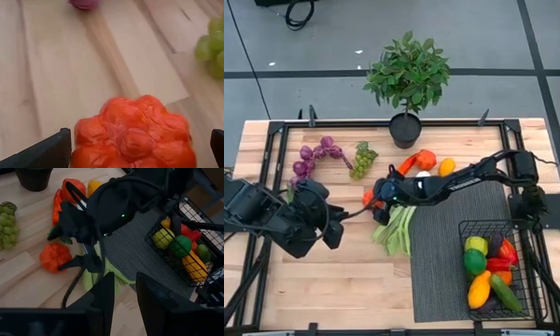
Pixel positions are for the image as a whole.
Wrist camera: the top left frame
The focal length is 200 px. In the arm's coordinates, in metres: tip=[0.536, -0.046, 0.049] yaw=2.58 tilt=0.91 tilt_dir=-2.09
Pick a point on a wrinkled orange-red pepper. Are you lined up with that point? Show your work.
Wrinkled orange-red pepper: pixel (133, 151)
Where the gripper would land if lowered vertically: (144, 136)
Gap right in the picture ≈ -0.007 m
Gap up in the picture ≈ -0.010 m
Picture right, in the arm's axes = (cos(yaw), sin(yaw)) = (cos(2.58), sin(2.58)) = (-0.846, 0.533)
Picture up, in the arm's axes = (-sin(yaw), cos(yaw)) = (-0.533, -0.846)
Move = gap right × picture right + gap up × picture up = -0.007 × (-0.846, 0.533) + (-0.010) × (-0.533, -0.846) = (0.011, 0.005) m
Target = tip + move = (0.536, -0.046) + (0.011, 0.005) = (0.547, -0.041) m
Length of the move = √(0.011² + 0.005²) = 0.012 m
Lined up (within 0.02 m)? 0.012 < 0.02, so yes
